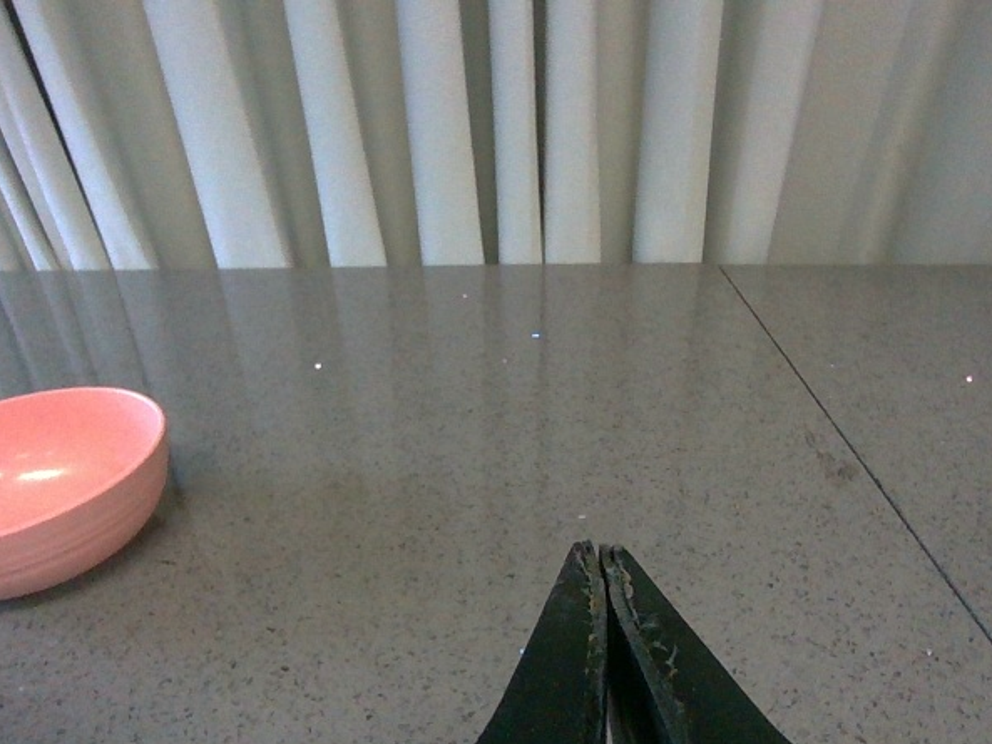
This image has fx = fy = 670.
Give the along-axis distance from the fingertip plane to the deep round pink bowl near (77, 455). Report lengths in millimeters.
232 millimeters.
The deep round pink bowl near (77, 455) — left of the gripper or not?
Yes.
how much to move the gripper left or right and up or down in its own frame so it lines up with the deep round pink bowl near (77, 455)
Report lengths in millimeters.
257 millimeters to the left / 139 millimeters down.
